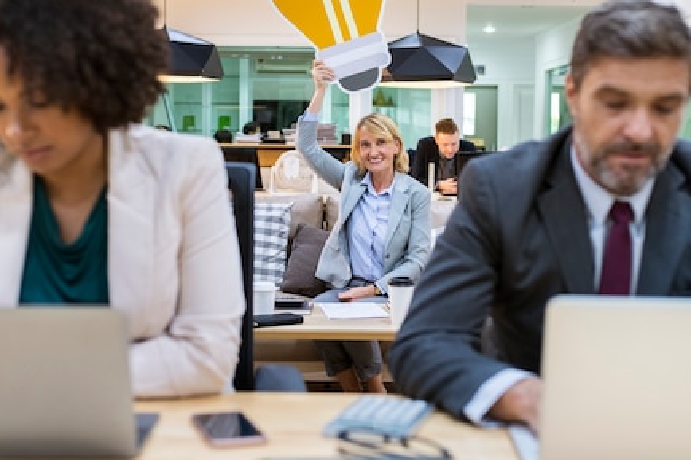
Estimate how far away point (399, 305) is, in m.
2.754
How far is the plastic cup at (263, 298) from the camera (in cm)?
295.9
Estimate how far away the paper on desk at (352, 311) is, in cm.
309.8
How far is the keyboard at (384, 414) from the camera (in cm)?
120.8
